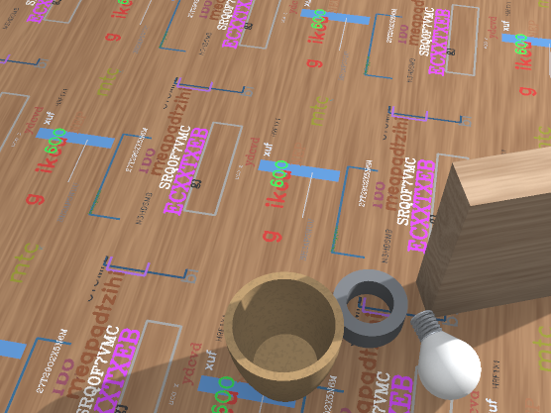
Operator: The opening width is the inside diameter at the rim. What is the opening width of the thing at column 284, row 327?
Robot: 60 millimetres.
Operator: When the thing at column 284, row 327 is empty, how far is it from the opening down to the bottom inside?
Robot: 59 millimetres.
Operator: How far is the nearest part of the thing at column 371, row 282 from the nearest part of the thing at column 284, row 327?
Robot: 13 millimetres.
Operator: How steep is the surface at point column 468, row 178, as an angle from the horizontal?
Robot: 0°.
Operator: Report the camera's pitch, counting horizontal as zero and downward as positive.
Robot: 54°.
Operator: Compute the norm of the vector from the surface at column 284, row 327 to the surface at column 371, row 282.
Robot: 67 millimetres.
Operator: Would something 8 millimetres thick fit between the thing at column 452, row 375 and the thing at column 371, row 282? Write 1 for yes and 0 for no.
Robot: 0
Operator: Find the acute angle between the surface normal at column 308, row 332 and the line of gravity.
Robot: 76°.
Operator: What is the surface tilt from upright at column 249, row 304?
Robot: 4°.
